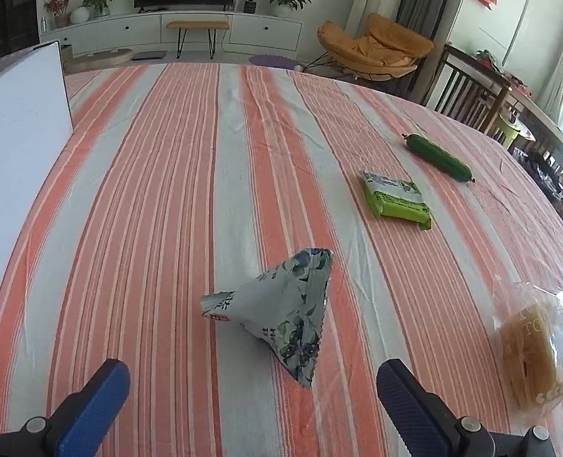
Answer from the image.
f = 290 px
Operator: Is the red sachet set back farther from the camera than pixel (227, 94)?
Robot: Not found.
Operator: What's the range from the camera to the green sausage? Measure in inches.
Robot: 12.2 inches.
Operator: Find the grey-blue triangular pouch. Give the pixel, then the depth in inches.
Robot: (279, 311), 4.4 inches
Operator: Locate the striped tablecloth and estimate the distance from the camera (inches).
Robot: (172, 216), 6.9 inches
